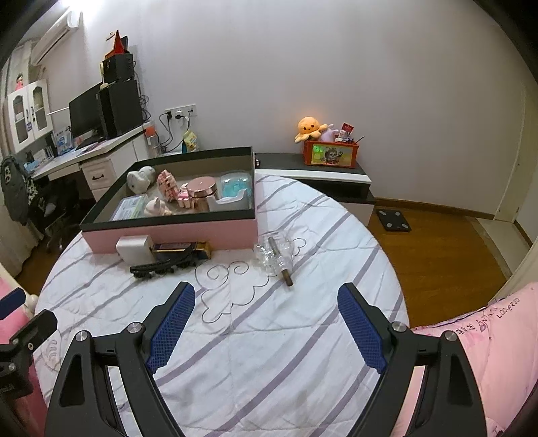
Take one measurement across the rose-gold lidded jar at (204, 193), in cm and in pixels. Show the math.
Actual size ≈ 4.0 cm
Opposite edges: (190, 196), (217, 192)
Size in the image = √((217 − 190)² + (196 − 192)²) = 27 px
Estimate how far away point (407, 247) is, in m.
1.195
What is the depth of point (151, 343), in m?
0.062
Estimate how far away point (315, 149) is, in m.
1.131
